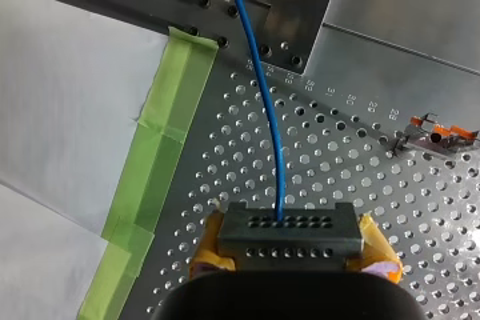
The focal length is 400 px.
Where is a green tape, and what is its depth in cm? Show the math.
Location: (190, 55)
Edges: (123, 172), (168, 187)
Span in the image = sqrt((168 - 123)^2 + (187 - 172)^2) = 47 px
Physical span: about 4.9 cm
Depth = focal length * physical span / span in the image = 400 * 4.9 / 47 = 41.7 cm
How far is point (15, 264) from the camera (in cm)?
42.2
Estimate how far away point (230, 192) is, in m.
0.380
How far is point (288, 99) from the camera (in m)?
0.371
